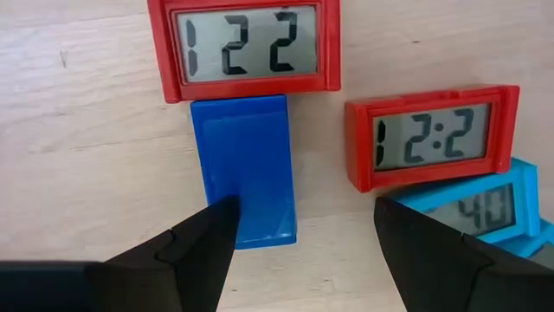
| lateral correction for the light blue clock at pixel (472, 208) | right |
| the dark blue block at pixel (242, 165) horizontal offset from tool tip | left: 23 mm |
